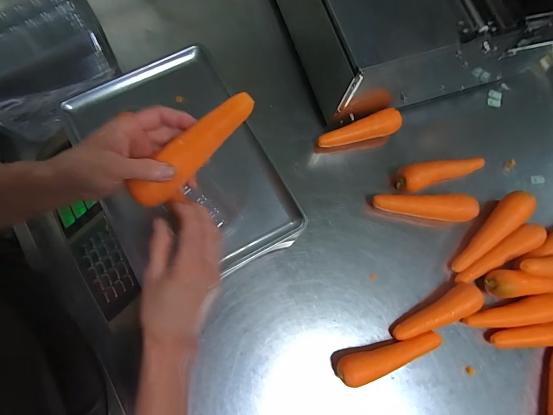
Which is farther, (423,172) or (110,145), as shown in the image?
(423,172)

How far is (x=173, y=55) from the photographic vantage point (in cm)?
50.9

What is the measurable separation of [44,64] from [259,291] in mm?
515

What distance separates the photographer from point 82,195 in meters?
0.299

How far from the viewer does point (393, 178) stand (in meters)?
0.621

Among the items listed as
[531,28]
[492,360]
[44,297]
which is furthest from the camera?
[531,28]

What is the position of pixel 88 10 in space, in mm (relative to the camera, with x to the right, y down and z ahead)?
(-321, -331, 524)

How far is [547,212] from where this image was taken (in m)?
0.630

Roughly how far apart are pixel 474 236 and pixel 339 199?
24.4cm

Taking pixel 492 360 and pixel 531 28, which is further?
pixel 531 28

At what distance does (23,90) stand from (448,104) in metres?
0.796

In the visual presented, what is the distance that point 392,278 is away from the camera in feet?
1.846

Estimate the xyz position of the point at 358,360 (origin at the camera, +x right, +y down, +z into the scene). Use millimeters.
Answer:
(125, 237, 471)

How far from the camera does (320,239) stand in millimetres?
571

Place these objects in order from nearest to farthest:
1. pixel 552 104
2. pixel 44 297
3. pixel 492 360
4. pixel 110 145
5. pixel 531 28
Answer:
pixel 110 145 < pixel 44 297 < pixel 492 360 < pixel 531 28 < pixel 552 104

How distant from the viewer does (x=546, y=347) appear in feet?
1.809

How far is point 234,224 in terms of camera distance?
1.450 ft

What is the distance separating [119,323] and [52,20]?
50.8cm

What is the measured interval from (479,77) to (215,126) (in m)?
0.656

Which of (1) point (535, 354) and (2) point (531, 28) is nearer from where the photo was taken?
(1) point (535, 354)

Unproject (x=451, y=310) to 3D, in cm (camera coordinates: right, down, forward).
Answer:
(28.0, 16.9, 51.2)

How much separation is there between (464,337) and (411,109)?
440 millimetres

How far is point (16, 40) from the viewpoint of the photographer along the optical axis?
0.496m
